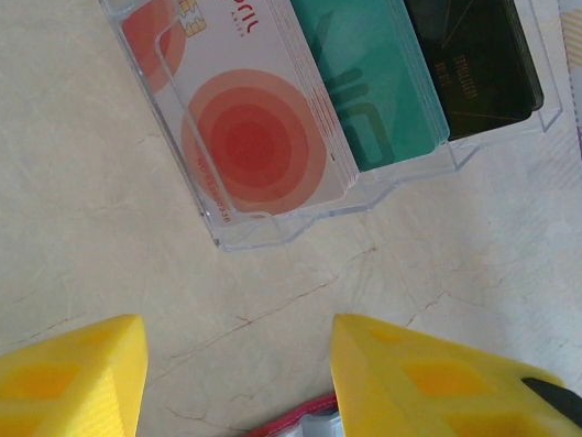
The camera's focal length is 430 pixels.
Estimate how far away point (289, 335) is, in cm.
19.2
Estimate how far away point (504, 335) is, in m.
0.334
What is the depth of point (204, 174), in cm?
16.2
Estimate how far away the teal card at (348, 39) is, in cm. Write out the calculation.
Physical span ≈ 3.0 cm
Opposite edges: (313, 54), (407, 16)
Span in pixels = √((407 − 313)² + (54 − 16)²) = 101 px
Distance = focal length × physical span / span in pixels = 430 × 3.0 / 101 = 12.8 cm
